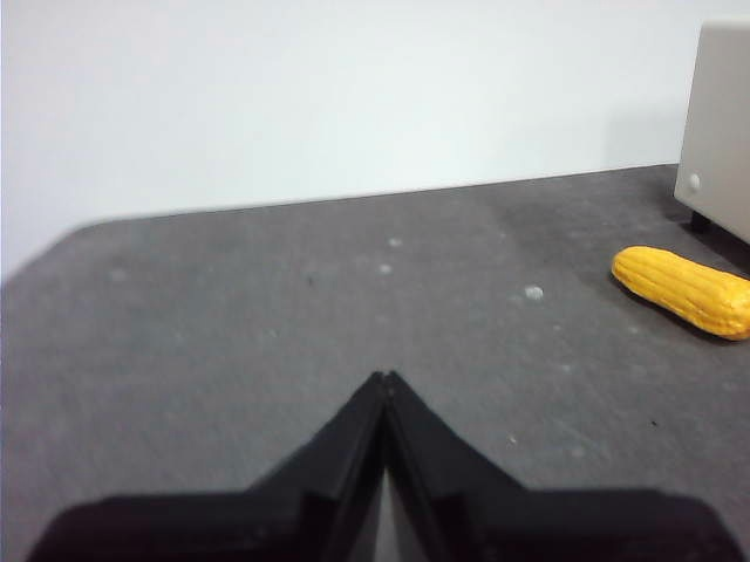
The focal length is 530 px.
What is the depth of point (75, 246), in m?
0.66
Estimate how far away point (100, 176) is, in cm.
73.2
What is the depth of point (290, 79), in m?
0.70
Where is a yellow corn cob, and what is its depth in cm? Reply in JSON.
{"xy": [709, 297], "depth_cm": 37.3}
